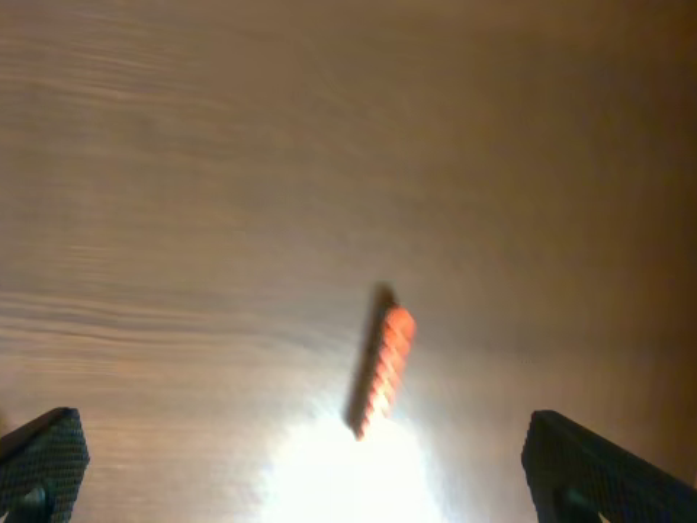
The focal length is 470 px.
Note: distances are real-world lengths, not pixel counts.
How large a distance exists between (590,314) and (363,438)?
0.805 feet

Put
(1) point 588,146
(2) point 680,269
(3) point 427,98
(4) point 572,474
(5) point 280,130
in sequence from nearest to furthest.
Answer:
(4) point 572,474 < (5) point 280,130 < (3) point 427,98 < (1) point 588,146 < (2) point 680,269

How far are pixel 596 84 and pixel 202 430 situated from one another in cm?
45.1

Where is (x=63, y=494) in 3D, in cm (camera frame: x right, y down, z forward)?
(-5.3, 4.4, 8.2)

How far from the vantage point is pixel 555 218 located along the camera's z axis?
444 mm

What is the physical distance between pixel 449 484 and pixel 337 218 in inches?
10.65

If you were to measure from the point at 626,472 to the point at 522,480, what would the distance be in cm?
45.9

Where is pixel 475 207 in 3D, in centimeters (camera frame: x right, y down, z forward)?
(10.7, -4.7, 41.7)

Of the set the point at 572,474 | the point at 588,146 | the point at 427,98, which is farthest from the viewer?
the point at 588,146

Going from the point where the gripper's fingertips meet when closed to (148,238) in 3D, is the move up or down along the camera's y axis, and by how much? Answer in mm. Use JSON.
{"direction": "up", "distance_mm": 51}

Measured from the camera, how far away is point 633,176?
0.465 meters

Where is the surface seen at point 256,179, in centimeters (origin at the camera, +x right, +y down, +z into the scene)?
(-7.1, -6.3, 35.6)

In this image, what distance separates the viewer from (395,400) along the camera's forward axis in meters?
0.418

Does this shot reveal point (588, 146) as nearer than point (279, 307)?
No

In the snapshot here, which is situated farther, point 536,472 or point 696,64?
point 696,64

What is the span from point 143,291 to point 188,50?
7.07 inches

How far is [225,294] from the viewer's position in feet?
1.179

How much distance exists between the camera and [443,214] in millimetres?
409

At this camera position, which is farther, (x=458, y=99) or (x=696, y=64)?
(x=696, y=64)

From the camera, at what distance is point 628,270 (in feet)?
1.567

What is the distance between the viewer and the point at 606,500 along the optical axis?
0.075 meters

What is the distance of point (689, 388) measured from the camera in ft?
1.716

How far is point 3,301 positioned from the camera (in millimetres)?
310

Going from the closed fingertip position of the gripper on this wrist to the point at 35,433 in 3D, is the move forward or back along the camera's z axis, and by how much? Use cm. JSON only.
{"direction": "back", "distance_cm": 2.0}

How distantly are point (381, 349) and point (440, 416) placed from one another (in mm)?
89

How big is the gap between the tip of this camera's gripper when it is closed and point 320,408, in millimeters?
316

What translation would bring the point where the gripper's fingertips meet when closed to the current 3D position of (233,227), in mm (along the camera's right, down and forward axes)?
(-79, -61, 260)
